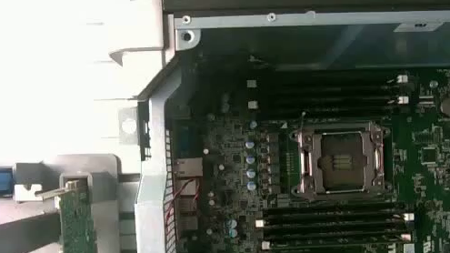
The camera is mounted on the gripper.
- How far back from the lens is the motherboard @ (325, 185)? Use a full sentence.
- From the viewpoint of this photo, the motherboard @ (325, 185) is 35.9 cm away.
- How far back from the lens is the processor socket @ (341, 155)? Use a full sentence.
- From the viewpoint of this photo, the processor socket @ (341, 155) is 35.9 cm away.
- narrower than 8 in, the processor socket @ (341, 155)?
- Yes
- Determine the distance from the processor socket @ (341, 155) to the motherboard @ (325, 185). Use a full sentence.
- Taking depth into account, the processor socket @ (341, 155) and the motherboard @ (325, 185) are 3.4 cm apart.
